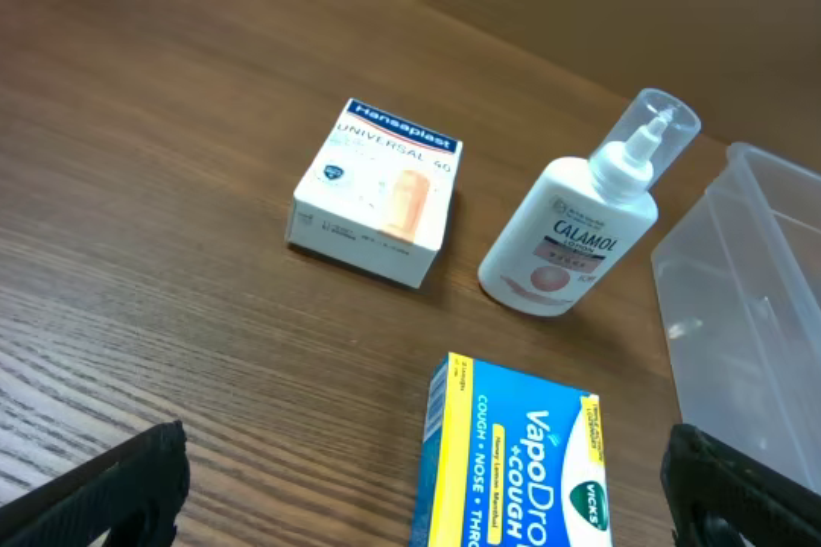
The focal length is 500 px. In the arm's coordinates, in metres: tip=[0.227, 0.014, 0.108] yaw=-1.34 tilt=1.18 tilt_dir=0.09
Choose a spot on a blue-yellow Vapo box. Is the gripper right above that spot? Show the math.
Blue-yellow Vapo box: at (513, 470)
Going straight down, the gripper lands: below the image
Error right in the image ≈ 0.071 m
Error up in the image ≈ 0.034 m
Image right, in the arm's axes = (cos(yaw), sin(yaw)) = (cos(-1.34), sin(-1.34)) = (0.229, -0.973)
Image up, in the arm's axes = (-sin(yaw), cos(yaw)) = (0.973, 0.229)
Move = error right × image right + error up × image up = 0.071 × (0.229, -0.973) + 0.034 × (0.973, 0.229) = (0.049, -0.061) m
Target = tip + move = (0.227, 0.014) + (0.049, -0.061) = (0.276, -0.047) m
Distance to move = √(0.049² + (-0.061)²) = 0.078 m
Lined up (within 0.02 m)? 0.078 ≥ 0.02, so no
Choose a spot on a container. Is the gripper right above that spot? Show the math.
Container: at (783, 260)
Going straight down, the gripper lands: below the image
Error right in the image ≈ 0.201 m
Error up in the image ≈ 0.133 m
Image right, in the arm's axes = (cos(yaw), sin(yaw)) = (cos(-1.34), sin(-1.34)) = (0.229, -0.973)
Image up, in the arm's axes = (-sin(yaw), cos(yaw)) = (0.973, 0.229)
Move = error right × image right + error up × image up = 0.201 × (0.229, -0.973) + 0.133 × (0.973, 0.229) = (0.175, -0.165) m
Target = tip + move = (0.227, 0.014) + (0.175, -0.165) = (0.402, -0.151) m
Distance to move = √(0.175² + (-0.165)²) = 0.241 m
Lined up (within 0.02 m)? 0.241 ≥ 0.02, so no
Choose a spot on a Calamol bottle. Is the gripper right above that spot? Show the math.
Calamol bottle: at (584, 215)
Going straight down, the gripper lands: below the image
Error right in the image ≈ 0.094 m
Error up in the image ≈ 0.141 m
Image right, in the arm's axes = (cos(yaw), sin(yaw)) = (cos(-1.34), sin(-1.34)) = (0.229, -0.973)
Image up, in the arm's axes = (-sin(yaw), cos(yaw)) = (0.973, 0.229)
Move = error right × image right + error up × image up = 0.094 × (0.229, -0.973) + 0.141 × (0.973, 0.229) = (0.159, -0.059) m
Target = tip + move = (0.227, 0.014) + (0.159, -0.059) = (0.386, -0.045) m
Distance to move = √(0.159² + (-0.059)²) = 0.170 m
Lined up (within 0.02 m)? 0.170 ≥ 0.02, so no
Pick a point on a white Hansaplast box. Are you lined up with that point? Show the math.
White Hansaplast box: at (371, 199)
Going straight down, the gripper lands: below the image
Error right in the image ≈ -0.003 m
Error up in the image ≈ 0.164 m
Image right, in the arm's axes = (cos(yaw), sin(yaw)) = (cos(-1.34), sin(-1.34)) = (0.229, -0.973)
Image up, in the arm's axes = (-sin(yaw), cos(yaw)) = (0.973, 0.229)
Move = error right × image right + error up × image up = -0.003 × (0.229, -0.973) + 0.164 × (0.973, 0.229) = (0.159, 0.040) m
Target = tip + move = (0.227, 0.014) + (0.159, 0.040) = (0.386, 0.054) m
Distance to move = √(0.159² + 0.040²) = 0.164 m
Lined up (within 0.02 m)? 0.164 ≥ 0.02, so no
